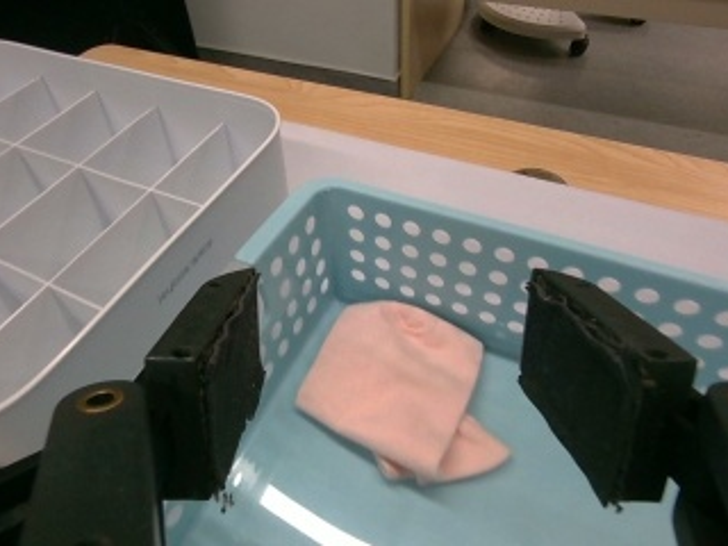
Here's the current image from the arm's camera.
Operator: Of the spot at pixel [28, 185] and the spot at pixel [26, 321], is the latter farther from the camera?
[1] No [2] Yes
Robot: [1]
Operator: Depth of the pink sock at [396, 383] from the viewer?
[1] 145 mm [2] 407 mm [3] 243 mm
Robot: [3]
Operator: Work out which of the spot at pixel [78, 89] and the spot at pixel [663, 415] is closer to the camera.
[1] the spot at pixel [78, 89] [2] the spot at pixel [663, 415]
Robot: [2]
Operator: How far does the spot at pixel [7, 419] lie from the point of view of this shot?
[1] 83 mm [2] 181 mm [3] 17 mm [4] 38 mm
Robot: [2]
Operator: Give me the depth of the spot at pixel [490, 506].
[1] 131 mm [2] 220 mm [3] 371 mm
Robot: [2]
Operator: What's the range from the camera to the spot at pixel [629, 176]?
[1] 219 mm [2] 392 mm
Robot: [2]
